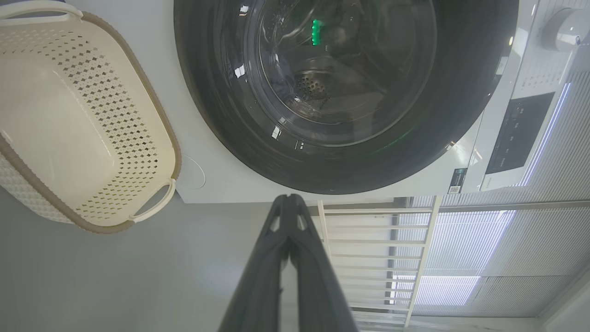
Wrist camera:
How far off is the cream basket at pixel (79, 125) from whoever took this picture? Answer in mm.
390
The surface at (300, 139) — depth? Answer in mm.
435
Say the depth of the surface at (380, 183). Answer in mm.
407
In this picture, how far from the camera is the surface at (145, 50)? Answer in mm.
379
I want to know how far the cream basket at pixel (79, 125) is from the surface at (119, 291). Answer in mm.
327
